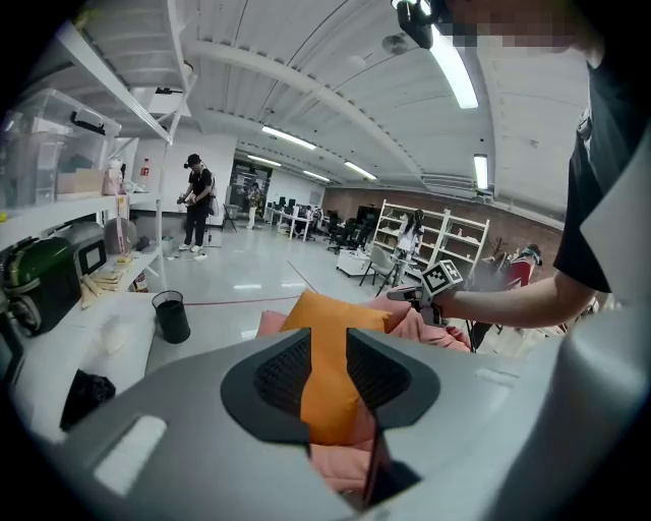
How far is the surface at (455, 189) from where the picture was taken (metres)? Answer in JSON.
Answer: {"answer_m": 2.88}
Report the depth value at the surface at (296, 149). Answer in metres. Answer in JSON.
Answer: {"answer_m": 4.08}
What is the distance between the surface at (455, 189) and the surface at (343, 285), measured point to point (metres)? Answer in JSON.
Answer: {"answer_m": 3.47}
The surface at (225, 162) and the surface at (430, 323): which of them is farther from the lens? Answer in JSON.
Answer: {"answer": "surface at (225, 162)"}
